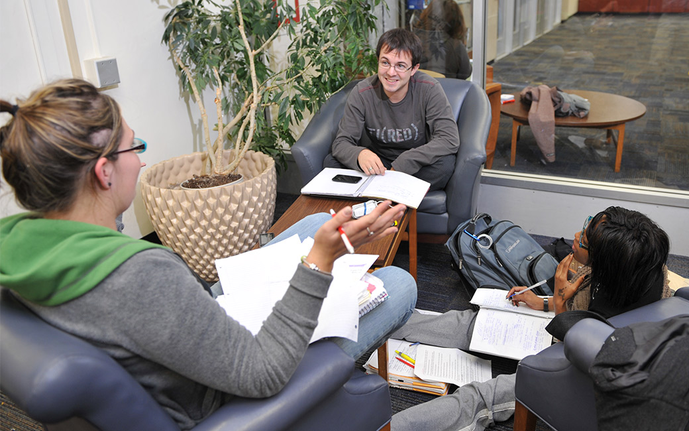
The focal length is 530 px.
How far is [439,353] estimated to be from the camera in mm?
2088

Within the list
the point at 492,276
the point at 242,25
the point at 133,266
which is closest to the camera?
the point at 133,266

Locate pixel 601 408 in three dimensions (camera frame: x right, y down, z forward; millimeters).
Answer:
(558, 420, 1154)

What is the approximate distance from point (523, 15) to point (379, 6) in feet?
2.87

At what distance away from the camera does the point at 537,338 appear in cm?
203

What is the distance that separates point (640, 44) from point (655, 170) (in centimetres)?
69

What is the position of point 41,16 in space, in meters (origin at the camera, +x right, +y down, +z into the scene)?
(-1.38, -0.91, 2.42)

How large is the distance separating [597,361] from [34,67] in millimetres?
2567

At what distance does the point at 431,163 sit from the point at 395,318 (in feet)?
4.46

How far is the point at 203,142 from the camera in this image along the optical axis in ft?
11.4

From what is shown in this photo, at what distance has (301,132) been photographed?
387 cm

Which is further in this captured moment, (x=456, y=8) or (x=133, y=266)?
(x=456, y=8)

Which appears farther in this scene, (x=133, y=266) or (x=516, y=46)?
(x=516, y=46)

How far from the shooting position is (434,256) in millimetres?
2955

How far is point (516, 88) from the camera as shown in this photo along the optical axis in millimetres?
3248

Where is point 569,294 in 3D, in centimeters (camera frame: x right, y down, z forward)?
(79, 28, 187)

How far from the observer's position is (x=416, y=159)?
2.63m

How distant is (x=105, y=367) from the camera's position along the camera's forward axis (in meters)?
0.90

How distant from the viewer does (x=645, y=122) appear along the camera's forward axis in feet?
9.64

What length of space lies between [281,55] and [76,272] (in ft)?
9.77

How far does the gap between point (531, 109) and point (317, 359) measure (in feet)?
8.37

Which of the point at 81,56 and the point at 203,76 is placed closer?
the point at 81,56

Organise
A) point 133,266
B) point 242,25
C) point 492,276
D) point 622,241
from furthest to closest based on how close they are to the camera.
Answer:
point 242,25 → point 492,276 → point 622,241 → point 133,266
